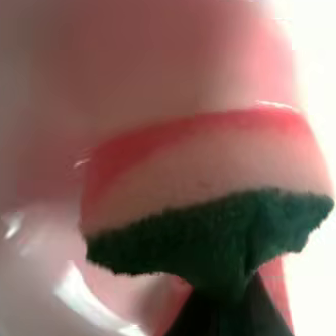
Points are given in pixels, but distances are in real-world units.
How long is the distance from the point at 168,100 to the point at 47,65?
0.028 meters

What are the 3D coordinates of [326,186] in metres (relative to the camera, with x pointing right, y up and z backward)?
(0.047, -0.005, -0.092)

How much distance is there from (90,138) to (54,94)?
0.54 inches

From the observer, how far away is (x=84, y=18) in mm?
75

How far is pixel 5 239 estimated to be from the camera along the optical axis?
0.338 ft

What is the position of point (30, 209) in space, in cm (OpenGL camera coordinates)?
(-3.7, -1.2, -10.0)

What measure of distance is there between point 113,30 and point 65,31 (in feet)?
0.034

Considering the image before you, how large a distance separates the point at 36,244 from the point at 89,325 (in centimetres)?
3.7

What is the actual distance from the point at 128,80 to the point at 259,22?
1.34 inches

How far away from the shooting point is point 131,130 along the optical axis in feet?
0.293

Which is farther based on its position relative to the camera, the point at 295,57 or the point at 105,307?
the point at 105,307

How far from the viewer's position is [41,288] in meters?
0.112

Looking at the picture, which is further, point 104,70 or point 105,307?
point 105,307

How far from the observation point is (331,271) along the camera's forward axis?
0.358 ft

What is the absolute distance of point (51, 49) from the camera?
0.079 meters

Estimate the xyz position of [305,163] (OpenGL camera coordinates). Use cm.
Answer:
(3.9, 0.1, -8.8)

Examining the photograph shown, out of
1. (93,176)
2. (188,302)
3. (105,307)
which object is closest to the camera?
(188,302)

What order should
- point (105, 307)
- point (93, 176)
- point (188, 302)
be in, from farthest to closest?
point (105, 307)
point (93, 176)
point (188, 302)

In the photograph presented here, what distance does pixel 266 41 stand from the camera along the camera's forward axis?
0.248ft

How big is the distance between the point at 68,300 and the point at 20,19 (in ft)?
0.276

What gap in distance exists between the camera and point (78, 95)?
0.277 feet

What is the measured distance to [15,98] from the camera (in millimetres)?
84
